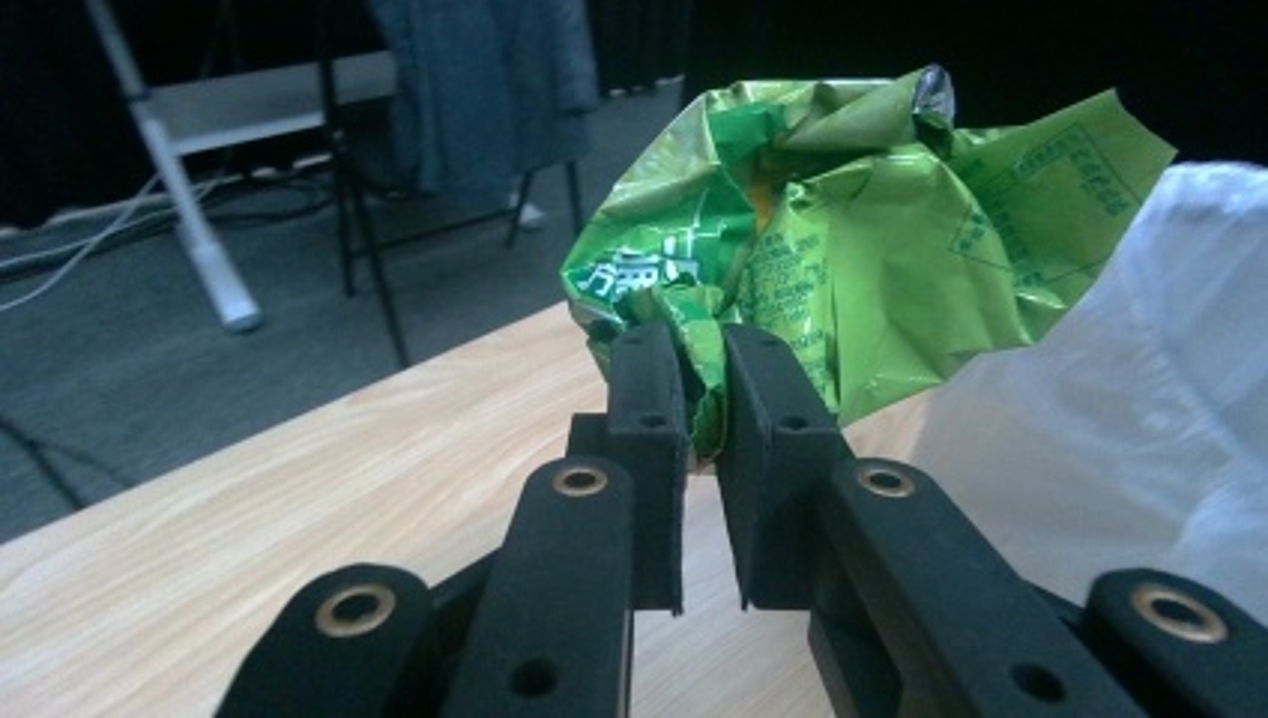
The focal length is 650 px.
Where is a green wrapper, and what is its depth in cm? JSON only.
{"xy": [901, 237], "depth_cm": 12.2}
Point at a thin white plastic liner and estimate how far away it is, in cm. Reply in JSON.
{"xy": [1093, 441], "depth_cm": 29.9}
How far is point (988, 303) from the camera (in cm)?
11.6
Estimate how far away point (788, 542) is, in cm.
8.1
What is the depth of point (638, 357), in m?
0.097
